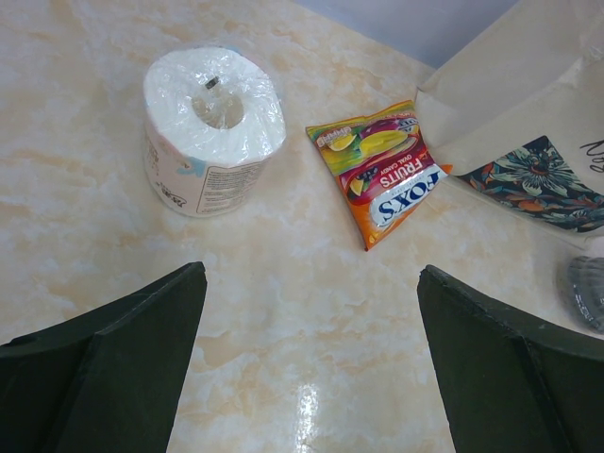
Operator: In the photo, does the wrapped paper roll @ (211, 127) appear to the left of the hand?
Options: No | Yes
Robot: Yes
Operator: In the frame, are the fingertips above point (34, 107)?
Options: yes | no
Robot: no
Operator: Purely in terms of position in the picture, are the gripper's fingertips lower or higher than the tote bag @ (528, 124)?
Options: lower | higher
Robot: lower
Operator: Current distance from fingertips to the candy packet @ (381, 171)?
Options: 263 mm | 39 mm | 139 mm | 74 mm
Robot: 263 mm
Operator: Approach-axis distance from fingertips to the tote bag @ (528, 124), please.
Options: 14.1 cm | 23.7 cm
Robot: 23.7 cm
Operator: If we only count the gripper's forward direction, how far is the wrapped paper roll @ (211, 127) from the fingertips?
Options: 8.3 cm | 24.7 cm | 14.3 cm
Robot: 14.3 cm
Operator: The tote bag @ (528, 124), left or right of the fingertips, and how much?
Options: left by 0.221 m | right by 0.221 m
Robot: right by 0.221 m
